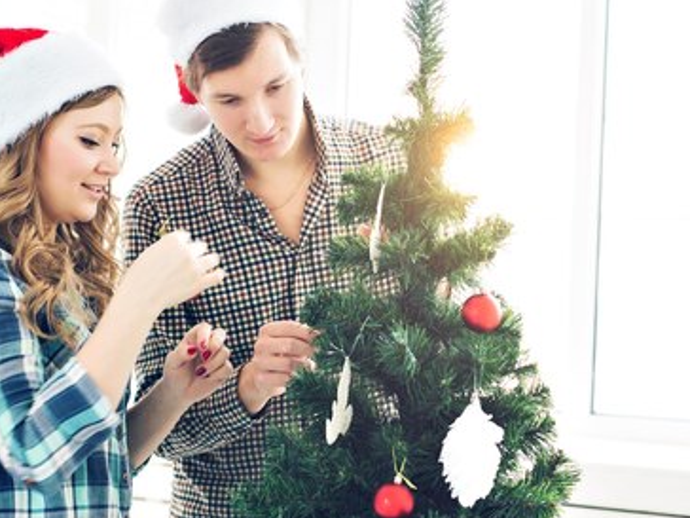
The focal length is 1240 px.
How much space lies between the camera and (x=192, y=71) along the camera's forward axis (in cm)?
178

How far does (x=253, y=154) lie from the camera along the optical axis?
171cm

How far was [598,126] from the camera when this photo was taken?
8.72ft

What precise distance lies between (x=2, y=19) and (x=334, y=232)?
2095mm

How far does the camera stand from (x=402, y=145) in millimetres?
1363

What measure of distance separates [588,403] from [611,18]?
0.83 metres

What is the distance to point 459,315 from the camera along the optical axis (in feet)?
4.25

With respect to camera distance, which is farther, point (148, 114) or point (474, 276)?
point (148, 114)

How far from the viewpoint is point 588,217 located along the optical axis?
264 cm

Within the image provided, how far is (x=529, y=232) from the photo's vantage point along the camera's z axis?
2.72 meters

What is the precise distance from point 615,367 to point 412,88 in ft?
4.81

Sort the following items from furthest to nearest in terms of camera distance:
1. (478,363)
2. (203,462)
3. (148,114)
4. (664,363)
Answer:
(148,114)
(664,363)
(203,462)
(478,363)

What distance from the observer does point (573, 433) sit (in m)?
2.63

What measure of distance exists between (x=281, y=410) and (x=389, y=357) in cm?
46

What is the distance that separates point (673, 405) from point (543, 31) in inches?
33.7

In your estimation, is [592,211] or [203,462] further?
[592,211]

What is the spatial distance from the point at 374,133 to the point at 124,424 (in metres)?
0.57

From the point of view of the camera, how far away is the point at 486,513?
1283 millimetres

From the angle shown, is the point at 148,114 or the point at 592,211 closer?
the point at 592,211

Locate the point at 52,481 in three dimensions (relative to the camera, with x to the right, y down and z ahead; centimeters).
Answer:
(-32, 24, 133)

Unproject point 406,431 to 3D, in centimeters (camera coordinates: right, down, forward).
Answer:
(7, 18, 131)

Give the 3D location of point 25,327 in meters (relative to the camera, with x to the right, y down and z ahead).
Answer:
(-0.36, 0.08, 1.37)

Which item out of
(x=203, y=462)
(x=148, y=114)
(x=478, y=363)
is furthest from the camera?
(x=148, y=114)
